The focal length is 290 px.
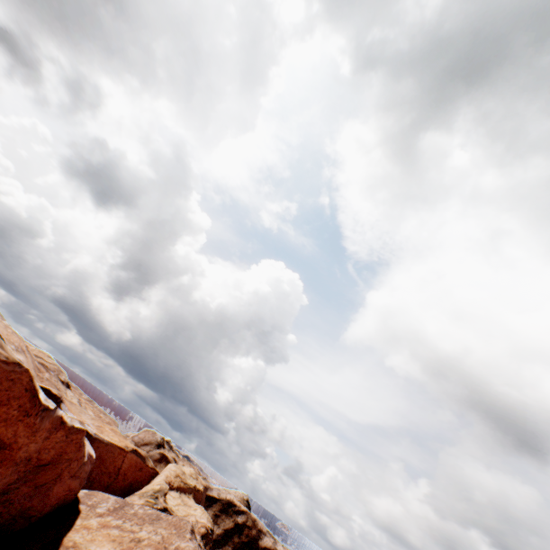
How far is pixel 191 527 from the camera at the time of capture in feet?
71.6

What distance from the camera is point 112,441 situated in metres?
31.9

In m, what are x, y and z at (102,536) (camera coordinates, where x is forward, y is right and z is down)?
(18.80, -11.27, 16.99)

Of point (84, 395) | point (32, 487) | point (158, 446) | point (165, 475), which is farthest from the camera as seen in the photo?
point (84, 395)

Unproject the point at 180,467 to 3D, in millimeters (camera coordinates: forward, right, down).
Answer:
(38765, -12737, 25726)

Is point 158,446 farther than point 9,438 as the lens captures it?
Yes

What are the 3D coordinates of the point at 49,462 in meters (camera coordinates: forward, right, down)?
(17.04, -13.45, 11.09)

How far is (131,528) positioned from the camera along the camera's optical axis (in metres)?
20.1

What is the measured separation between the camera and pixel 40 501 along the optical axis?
18.4 meters

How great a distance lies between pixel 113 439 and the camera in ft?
109

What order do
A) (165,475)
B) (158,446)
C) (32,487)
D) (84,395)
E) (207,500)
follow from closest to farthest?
(32,487) → (165,475) → (207,500) → (158,446) → (84,395)

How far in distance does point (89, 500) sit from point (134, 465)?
42.2ft

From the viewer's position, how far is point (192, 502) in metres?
35.2

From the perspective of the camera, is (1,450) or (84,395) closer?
(1,450)

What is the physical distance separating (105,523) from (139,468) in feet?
51.3

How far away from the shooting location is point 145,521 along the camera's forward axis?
21.1 meters

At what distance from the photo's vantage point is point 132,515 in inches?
848

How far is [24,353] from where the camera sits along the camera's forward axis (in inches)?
1307

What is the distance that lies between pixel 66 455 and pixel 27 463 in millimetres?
3467

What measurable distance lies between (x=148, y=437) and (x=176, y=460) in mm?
7545

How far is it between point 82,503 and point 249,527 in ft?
96.8

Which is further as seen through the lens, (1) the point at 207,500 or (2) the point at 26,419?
(1) the point at 207,500

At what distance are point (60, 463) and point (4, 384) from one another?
1053 cm
